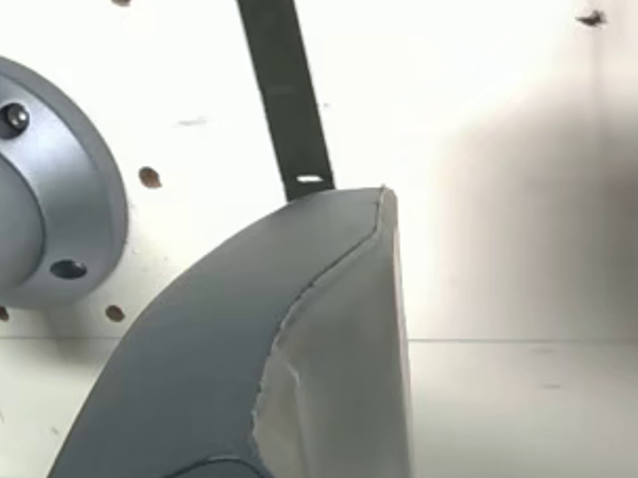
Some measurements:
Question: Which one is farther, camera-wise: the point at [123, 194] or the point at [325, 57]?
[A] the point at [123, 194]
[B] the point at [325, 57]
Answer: A

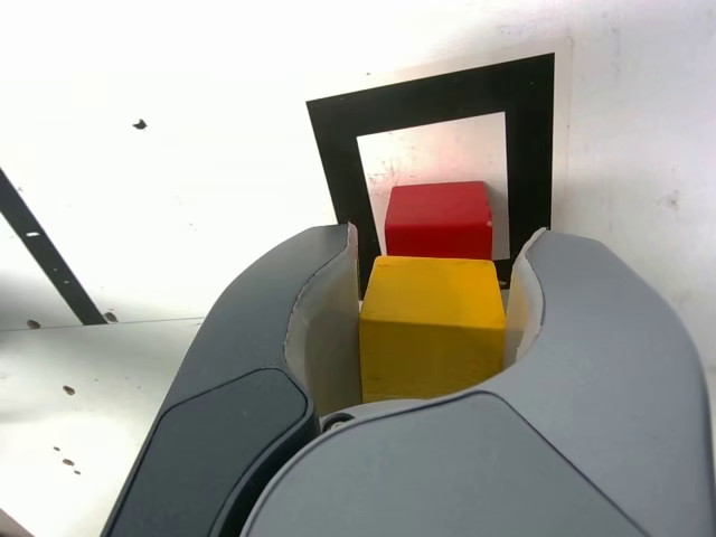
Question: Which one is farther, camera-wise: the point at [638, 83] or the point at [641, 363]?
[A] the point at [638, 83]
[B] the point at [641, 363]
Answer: A

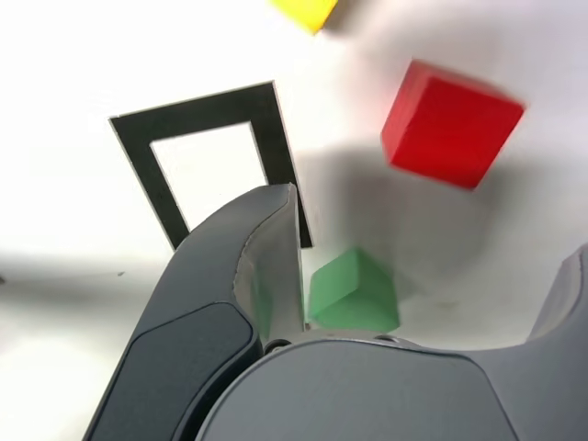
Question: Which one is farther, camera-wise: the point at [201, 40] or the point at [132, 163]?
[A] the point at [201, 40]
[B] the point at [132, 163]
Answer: B

